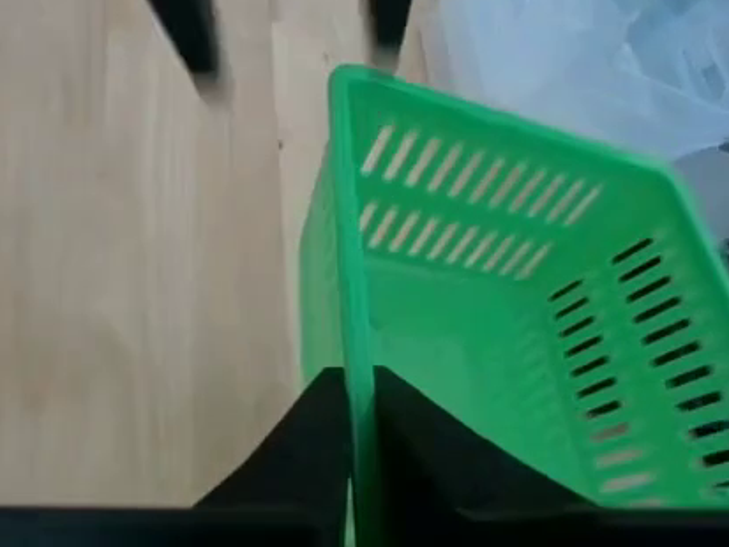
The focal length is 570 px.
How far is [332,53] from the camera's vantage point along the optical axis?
0.367 metres

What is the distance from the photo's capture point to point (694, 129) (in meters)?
0.399

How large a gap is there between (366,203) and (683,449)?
0.113m

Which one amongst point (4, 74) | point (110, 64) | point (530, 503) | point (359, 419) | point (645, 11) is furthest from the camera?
point (645, 11)

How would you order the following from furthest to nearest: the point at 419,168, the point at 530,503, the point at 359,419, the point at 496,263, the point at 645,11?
the point at 645,11 → the point at 496,263 → the point at 419,168 → the point at 359,419 → the point at 530,503

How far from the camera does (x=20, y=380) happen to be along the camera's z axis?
0.198 m

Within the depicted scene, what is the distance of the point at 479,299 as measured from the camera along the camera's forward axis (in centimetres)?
20.8

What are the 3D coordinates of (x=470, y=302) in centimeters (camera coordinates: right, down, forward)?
(3.6, 1.0, 20.6)

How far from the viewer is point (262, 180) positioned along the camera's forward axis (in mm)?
296

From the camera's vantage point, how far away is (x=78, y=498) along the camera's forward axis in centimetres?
19.3

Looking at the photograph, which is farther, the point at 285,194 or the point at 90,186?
the point at 285,194

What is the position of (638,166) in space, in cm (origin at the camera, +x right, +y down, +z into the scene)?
(8.0, -3.2, 18.2)

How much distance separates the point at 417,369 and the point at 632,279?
2.86 inches

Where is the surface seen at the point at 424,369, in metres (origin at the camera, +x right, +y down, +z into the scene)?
(0.018, 0.030, 0.183)

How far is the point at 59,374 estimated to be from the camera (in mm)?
206

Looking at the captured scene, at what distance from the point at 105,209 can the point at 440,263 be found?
0.148 m

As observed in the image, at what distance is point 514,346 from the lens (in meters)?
0.204

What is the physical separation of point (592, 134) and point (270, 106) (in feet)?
0.689

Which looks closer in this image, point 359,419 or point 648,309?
point 359,419

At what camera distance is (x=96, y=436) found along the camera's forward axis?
0.204 metres

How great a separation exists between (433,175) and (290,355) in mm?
122

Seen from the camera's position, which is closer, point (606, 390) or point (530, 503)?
point (530, 503)

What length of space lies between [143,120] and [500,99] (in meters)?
0.208
